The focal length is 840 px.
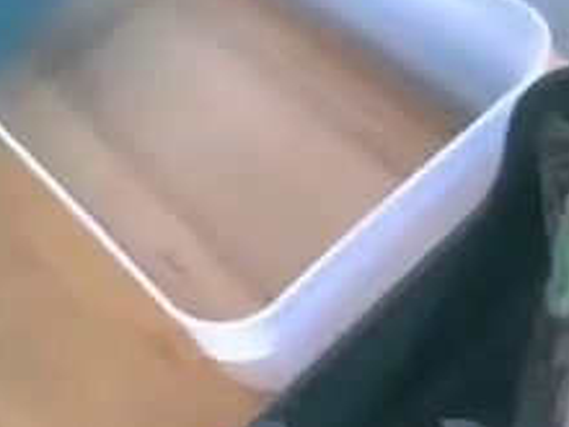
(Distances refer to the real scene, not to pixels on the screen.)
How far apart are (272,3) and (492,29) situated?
111 millimetres

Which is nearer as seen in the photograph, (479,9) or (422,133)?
(479,9)

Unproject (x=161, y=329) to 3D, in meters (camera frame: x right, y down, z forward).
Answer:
(-0.040, 0.038, 0.271)

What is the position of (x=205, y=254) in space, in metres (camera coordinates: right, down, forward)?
(-0.026, 0.014, 0.284)

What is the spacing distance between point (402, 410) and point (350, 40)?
5.53 inches

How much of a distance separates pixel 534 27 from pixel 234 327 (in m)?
0.113

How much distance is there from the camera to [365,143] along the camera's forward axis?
296 mm

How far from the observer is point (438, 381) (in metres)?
0.238

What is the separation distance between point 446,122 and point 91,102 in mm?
133

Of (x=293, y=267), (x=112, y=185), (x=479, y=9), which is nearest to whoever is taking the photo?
(x=479, y=9)

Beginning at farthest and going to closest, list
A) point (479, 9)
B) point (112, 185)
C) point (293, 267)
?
point (112, 185), point (293, 267), point (479, 9)

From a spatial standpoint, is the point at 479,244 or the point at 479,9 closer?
the point at 479,244

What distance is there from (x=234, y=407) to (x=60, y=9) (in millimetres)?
171

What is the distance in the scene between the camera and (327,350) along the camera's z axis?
20.3cm

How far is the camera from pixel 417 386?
23.5cm

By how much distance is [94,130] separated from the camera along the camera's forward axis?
0.320m

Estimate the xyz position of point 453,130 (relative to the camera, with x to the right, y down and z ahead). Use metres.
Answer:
(0.057, -0.027, 0.287)

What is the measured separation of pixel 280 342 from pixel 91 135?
0.484 feet

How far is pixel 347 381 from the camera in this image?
0.690 ft

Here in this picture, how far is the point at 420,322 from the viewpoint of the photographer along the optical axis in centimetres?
22.0

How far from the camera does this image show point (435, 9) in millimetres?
265

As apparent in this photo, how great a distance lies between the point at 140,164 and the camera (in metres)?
0.309

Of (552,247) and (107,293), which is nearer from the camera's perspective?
(552,247)
